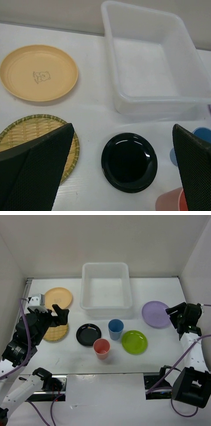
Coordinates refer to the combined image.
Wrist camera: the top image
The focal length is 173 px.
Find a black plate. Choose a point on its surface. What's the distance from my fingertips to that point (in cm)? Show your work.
Where the fingertips would meet: at (121, 126), depth ~ 14.9 cm
Black plate: at (129, 162), depth ~ 44.4 cm
Forward = object depth - fingertip depth = 44.4 - 14.9 = 29.5 cm
Right of the fingertips ~ 0.7 cm
Down from the fingertips ~ 12.6 cm
Straight-line distance = sqrt(forward**2 + right**2 + down**2) = sqrt(29.5**2 + 0.7**2 + 12.6**2) = 32.1 cm
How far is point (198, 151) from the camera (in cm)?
9.2
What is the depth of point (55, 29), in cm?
61.3
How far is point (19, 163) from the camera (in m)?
0.076
